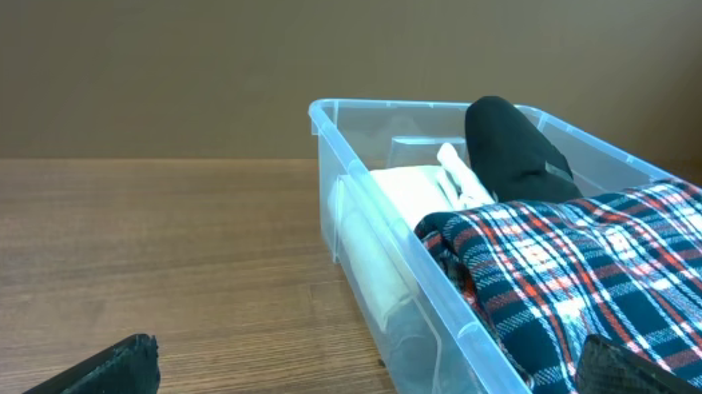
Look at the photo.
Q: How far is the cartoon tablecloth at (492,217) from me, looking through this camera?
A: This image doesn't seem to have a cartoon tablecloth in it.
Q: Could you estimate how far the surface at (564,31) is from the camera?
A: 24.6 in
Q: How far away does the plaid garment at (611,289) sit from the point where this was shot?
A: 8.5 in
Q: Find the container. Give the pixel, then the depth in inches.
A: (384,222), 9.9 in
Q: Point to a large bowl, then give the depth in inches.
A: There isn't a large bowl in this view.
